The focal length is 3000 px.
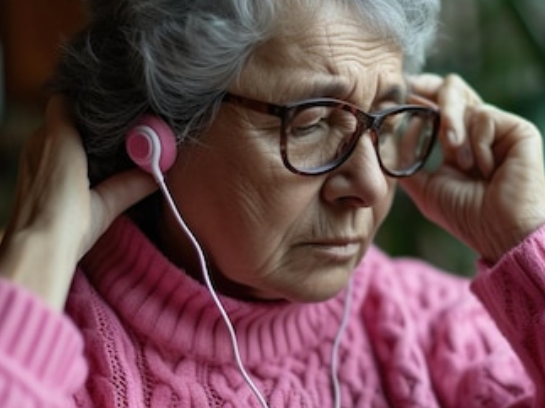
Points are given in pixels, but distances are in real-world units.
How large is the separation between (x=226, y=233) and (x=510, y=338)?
35 cm

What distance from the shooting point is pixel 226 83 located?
9.71 feet

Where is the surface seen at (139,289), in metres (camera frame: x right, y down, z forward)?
(-0.14, 0.09, 3.08)

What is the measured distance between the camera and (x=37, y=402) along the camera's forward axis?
2291 millimetres

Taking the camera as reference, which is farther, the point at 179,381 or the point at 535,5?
the point at 535,5

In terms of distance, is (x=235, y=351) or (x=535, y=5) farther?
(x=535, y=5)

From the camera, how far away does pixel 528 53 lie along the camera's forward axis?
525 cm

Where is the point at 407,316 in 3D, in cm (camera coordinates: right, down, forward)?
(16, 13, 345)

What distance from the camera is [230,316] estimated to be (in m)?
3.13

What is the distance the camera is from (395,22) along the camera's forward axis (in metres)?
3.08

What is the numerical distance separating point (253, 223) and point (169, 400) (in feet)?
0.68

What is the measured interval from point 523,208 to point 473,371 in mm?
252

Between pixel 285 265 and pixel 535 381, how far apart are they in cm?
32

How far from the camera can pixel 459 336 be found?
345cm

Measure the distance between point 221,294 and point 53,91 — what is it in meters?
0.28

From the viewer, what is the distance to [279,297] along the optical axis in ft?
10.4

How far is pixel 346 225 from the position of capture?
3.06 meters

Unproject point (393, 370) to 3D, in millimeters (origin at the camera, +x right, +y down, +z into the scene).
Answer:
(136, 186, 3349)

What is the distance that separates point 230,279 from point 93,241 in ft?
0.83

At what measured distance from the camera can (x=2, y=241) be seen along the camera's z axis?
2.68m
